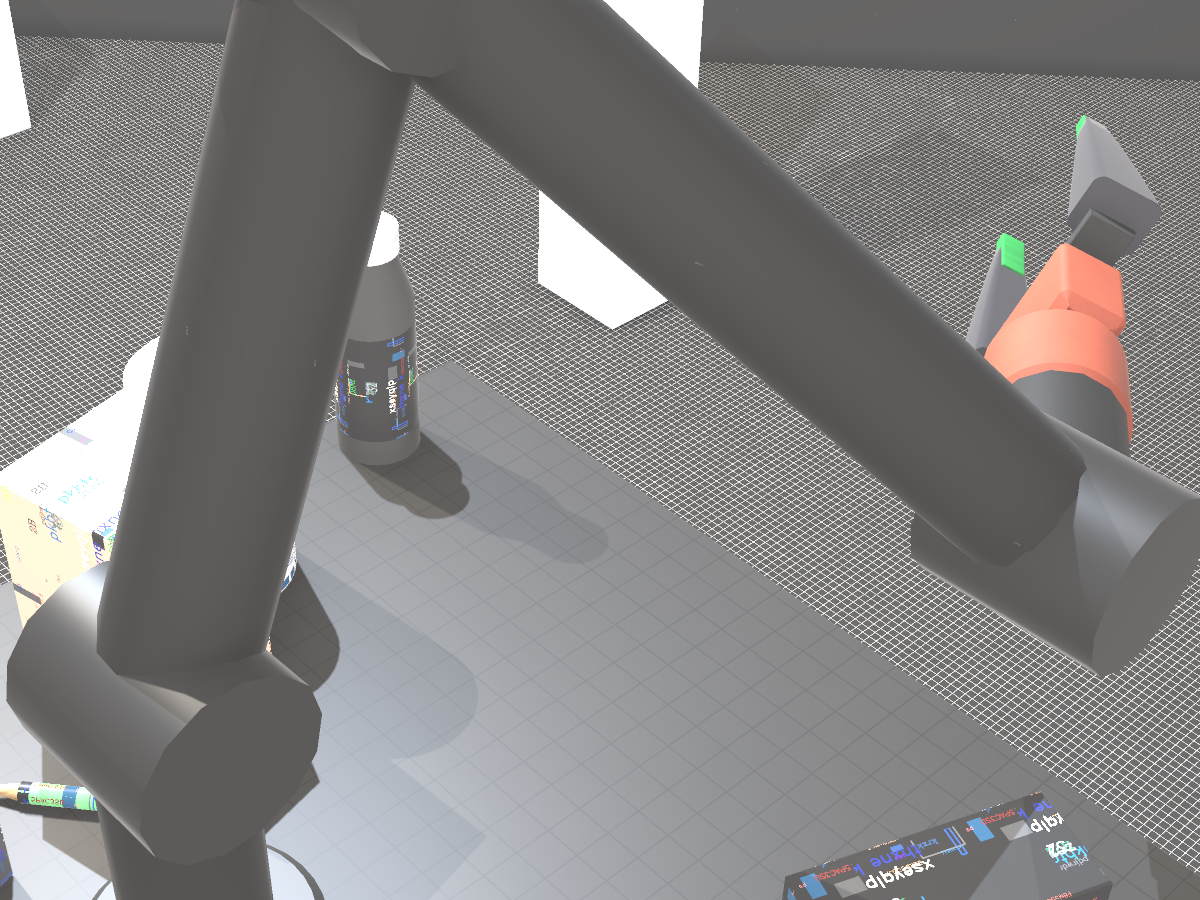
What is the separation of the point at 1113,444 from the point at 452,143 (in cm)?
247.0

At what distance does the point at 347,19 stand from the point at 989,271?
0.489 meters

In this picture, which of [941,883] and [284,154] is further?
[941,883]

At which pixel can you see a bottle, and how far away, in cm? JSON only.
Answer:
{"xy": [380, 362], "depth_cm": 91.5}

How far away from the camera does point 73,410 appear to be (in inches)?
97.41

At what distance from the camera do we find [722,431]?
8.127 feet

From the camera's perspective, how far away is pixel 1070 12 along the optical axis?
10.582ft

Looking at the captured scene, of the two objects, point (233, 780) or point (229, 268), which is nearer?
point (229, 268)

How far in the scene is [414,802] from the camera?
78.2 cm

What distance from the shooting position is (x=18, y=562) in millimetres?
757

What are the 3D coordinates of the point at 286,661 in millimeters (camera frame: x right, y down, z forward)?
(-141, 95, 844)

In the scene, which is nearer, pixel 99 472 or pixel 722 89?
pixel 99 472

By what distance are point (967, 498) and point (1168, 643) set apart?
1.675m

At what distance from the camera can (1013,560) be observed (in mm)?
634

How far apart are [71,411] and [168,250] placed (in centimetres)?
39.9

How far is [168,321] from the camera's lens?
0.553m

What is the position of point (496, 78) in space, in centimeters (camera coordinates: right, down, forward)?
(-2.9, -10.3, 52.0)

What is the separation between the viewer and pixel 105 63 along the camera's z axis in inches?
127.44
